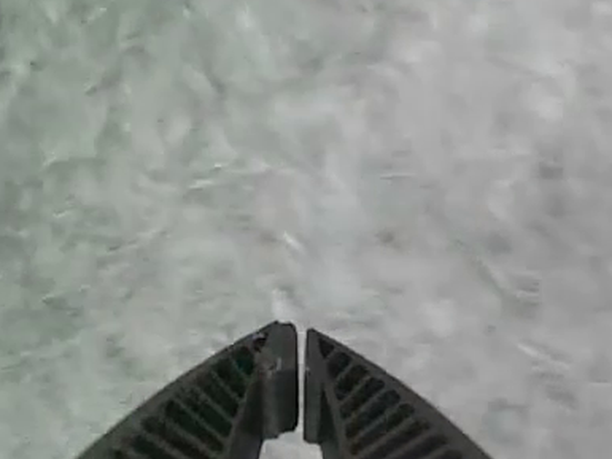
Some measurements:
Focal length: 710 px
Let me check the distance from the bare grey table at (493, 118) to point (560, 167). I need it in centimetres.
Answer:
roughly 3 cm
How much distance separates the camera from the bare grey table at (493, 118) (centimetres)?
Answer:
The bare grey table at (493, 118) sits about 21 cm away.
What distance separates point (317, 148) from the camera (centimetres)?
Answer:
Maybe 22 cm.
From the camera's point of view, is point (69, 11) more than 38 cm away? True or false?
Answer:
False
